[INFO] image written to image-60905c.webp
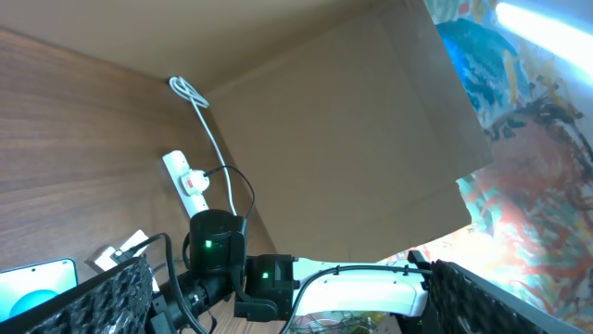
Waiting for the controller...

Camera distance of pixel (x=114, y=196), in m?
Approximately 0.468 meters.
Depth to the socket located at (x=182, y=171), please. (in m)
About 0.651 meters from the camera.
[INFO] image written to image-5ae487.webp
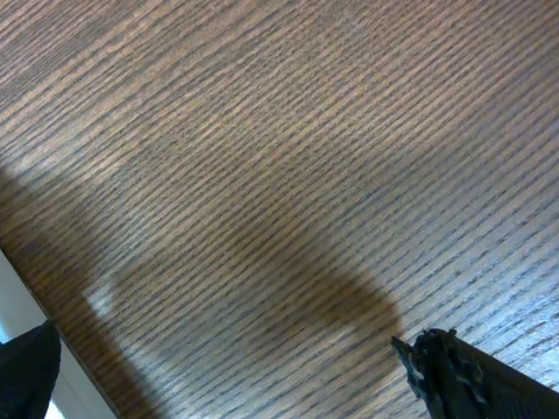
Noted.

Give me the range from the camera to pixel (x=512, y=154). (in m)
0.109 meters, roughly.
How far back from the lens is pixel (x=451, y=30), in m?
Around 0.109 meters.
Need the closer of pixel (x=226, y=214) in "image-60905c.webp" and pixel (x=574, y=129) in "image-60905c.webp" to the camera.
Pixel (x=226, y=214) in "image-60905c.webp" is closest.
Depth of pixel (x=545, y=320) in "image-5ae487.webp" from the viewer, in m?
Pixel (x=545, y=320) in "image-5ae487.webp" sits about 0.110 meters away.
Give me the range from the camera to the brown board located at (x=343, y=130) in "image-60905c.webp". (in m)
Around 0.993 meters.
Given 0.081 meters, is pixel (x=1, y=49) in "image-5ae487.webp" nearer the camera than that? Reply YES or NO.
NO
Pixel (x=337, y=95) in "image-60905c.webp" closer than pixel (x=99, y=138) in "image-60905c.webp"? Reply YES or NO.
NO
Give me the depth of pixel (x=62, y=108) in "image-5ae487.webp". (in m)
Its depth is about 0.107 meters.
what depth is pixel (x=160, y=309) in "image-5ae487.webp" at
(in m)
Pixel (x=160, y=309) in "image-5ae487.webp" sits about 0.108 meters away.
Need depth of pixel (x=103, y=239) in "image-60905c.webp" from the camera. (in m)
Somewhere near 0.415 meters.
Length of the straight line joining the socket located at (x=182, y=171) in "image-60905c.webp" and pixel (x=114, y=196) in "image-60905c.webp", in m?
Approximately 0.190 meters.
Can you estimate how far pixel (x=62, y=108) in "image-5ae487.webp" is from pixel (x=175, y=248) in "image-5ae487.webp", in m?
Around 0.054 meters, point to point.
